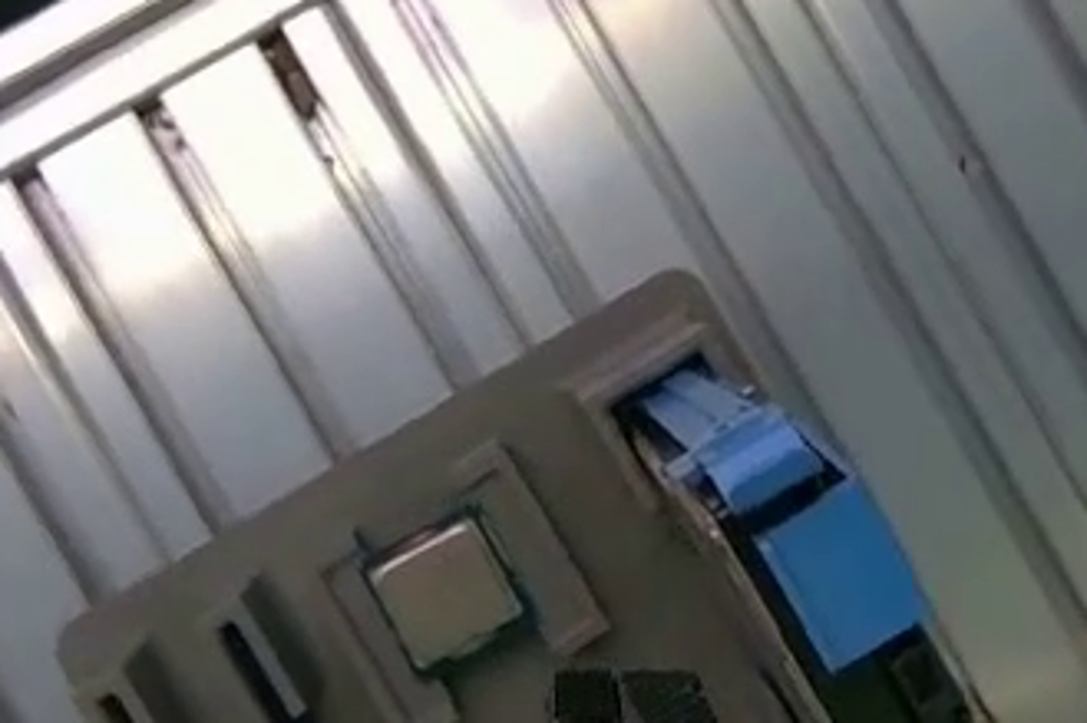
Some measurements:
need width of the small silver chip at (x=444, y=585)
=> About 3.4 cm across.
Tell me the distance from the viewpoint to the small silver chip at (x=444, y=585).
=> About 35.2 cm.
